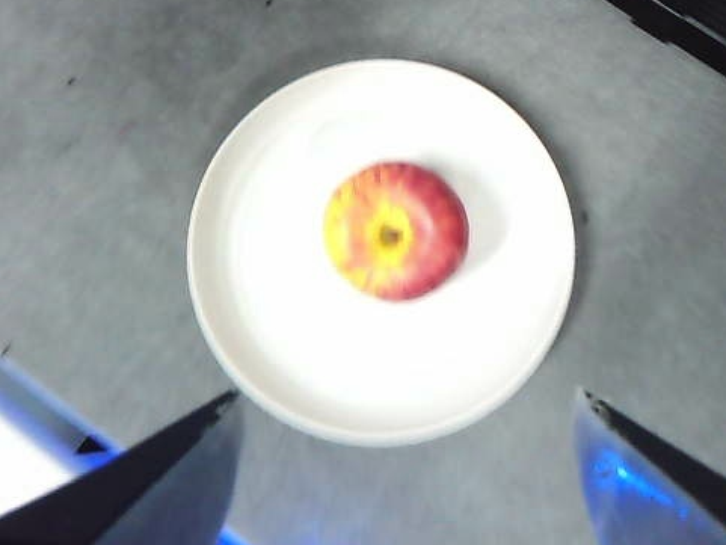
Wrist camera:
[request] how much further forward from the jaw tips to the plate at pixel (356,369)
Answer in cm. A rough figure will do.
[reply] 20
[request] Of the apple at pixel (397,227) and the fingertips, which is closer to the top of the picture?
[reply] The apple at pixel (397,227).
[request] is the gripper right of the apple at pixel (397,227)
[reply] Yes.
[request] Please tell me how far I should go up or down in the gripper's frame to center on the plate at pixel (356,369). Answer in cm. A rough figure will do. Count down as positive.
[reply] 10
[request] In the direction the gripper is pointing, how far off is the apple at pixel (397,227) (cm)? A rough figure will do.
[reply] 19
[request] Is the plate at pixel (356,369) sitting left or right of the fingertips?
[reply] left
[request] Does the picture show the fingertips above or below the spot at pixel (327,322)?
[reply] Below.
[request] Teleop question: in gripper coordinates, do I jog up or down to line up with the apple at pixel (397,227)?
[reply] down
